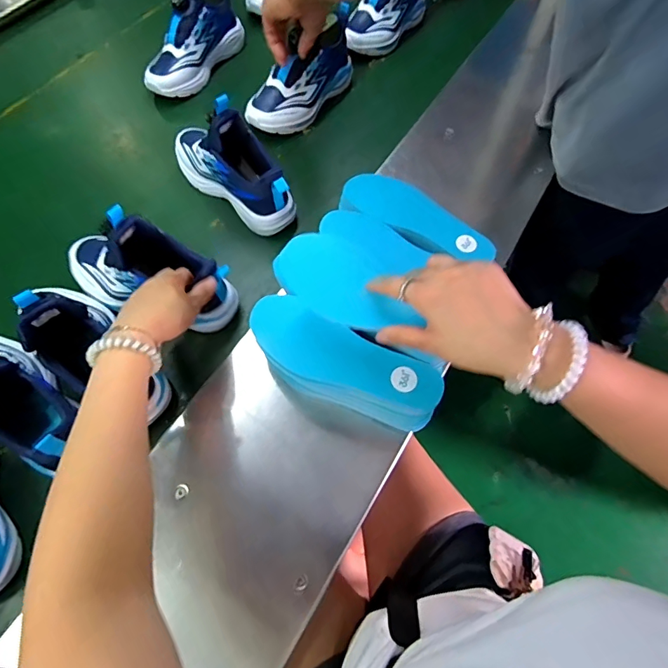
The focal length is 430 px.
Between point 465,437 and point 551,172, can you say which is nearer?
point 551,172

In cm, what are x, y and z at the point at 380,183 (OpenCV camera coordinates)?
(6.5, -20.8, 60.1)

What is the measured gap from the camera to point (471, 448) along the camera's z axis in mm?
1217

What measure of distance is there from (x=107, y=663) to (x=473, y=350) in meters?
0.300

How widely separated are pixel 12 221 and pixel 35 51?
372 millimetres

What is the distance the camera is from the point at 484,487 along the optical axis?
1.154 m

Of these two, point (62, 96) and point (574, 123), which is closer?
point (574, 123)

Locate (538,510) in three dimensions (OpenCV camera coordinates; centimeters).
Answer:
(52.2, 45.2, 111.3)

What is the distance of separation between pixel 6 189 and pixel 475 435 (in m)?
1.198

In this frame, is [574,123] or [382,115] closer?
[574,123]

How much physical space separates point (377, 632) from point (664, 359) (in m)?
1.196

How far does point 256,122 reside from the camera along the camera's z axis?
2.307ft

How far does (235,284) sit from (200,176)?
18.1 centimetres

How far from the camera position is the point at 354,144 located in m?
0.805

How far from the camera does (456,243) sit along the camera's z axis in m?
0.560

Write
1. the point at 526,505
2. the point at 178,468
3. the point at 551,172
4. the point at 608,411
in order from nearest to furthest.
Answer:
the point at 608,411 < the point at 178,468 < the point at 551,172 < the point at 526,505

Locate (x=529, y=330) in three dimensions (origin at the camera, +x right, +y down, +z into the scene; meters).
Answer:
(0.142, -0.003, 0.317)

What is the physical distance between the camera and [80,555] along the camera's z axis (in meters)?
0.272

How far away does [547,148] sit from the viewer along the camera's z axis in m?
0.669

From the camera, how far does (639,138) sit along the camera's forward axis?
0.540m

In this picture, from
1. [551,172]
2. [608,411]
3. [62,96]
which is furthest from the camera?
[62,96]

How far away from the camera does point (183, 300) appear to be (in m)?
0.438

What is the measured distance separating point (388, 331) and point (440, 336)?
5.1 cm
